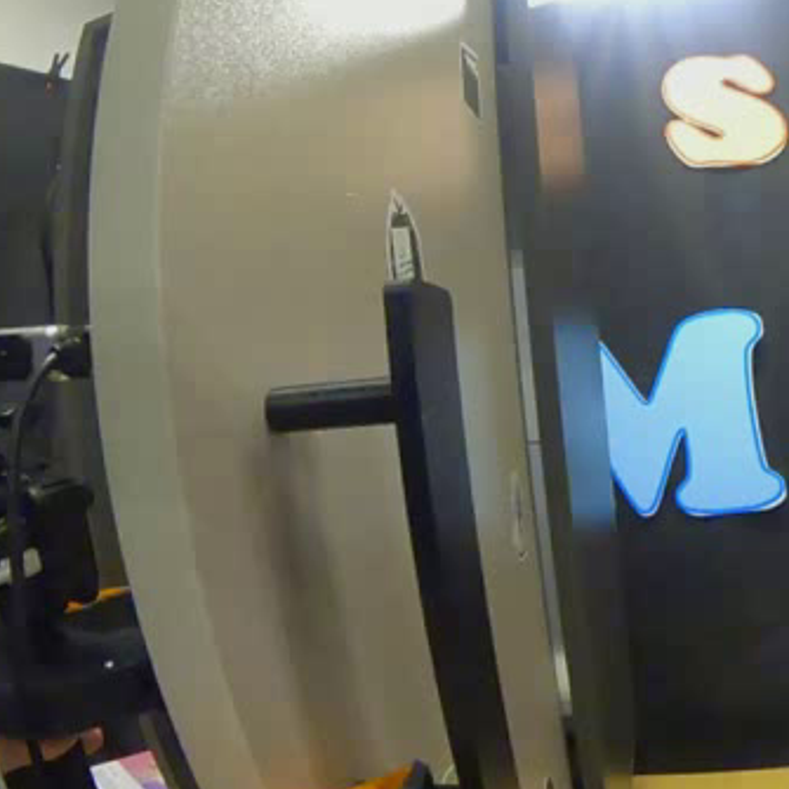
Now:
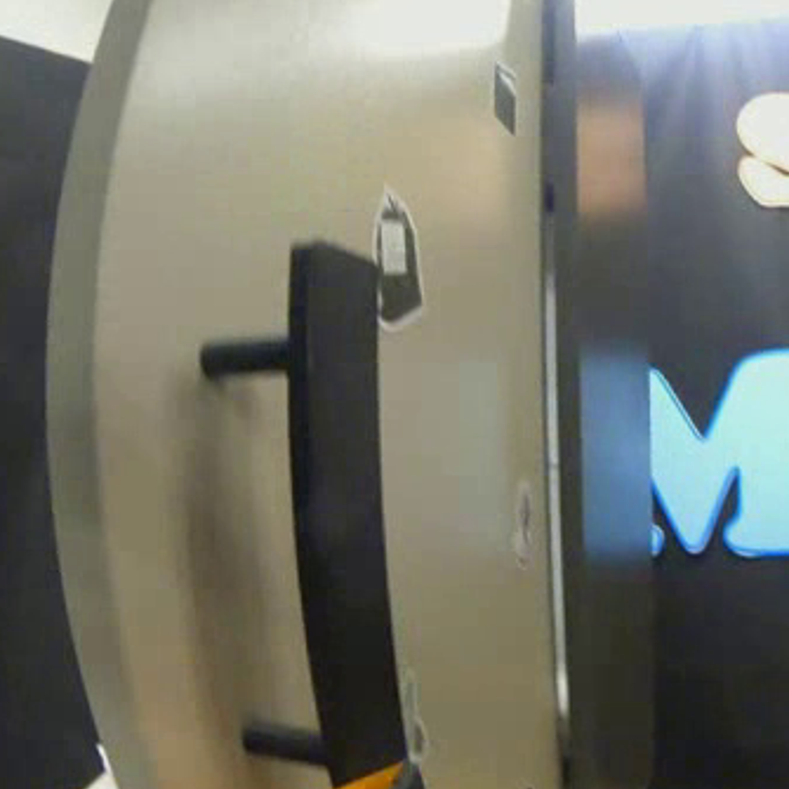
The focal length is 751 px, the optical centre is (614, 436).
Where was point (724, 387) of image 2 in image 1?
[666, 349]
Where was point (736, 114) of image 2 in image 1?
[660, 77]
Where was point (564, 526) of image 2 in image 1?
[550, 509]
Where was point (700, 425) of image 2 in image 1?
[643, 387]
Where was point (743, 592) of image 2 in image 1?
[700, 551]
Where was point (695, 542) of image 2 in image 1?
[648, 505]
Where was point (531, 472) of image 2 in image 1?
[516, 444]
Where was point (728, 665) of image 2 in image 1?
[693, 625]
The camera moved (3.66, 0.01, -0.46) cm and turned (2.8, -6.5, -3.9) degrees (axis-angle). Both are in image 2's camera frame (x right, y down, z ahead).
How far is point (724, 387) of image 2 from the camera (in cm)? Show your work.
In image 1: (666, 349)
Lens distortion: too large to triangulate
Depth by eye ≈ 92.3 cm
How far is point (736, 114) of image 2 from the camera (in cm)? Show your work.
In image 1: (660, 77)
Lens distortion: too large to triangulate
Depth by eye ≈ 101.4 cm
